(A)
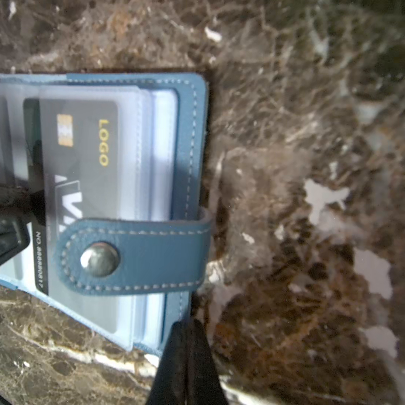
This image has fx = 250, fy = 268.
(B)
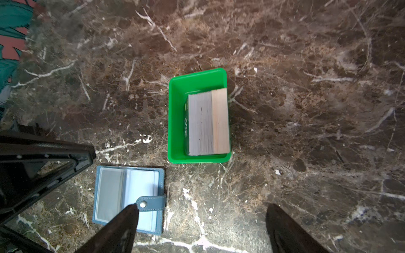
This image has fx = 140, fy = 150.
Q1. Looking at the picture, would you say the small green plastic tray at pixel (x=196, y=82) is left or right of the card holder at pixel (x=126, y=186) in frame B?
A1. right

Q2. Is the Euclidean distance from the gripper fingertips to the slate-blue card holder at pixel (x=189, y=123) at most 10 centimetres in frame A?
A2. yes

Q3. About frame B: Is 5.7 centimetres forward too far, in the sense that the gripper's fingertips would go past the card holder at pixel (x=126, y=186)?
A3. no

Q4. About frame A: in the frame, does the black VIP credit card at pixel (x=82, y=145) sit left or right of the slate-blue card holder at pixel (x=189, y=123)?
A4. left

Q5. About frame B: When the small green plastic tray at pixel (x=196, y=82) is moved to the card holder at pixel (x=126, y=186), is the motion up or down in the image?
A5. down

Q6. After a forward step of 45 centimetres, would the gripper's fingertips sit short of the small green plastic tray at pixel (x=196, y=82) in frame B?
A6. no

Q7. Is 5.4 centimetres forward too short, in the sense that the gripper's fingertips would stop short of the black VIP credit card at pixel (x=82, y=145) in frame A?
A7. no

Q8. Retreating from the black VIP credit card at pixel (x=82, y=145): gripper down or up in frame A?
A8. down

